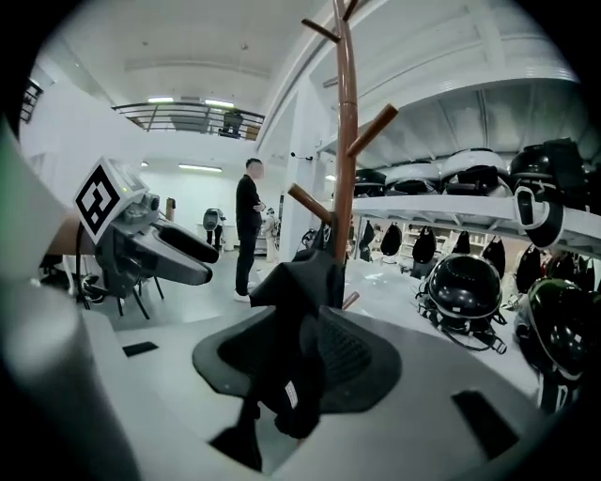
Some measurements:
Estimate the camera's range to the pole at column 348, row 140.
Estimated at 19 centimeters.
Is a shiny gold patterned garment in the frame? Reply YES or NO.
NO.
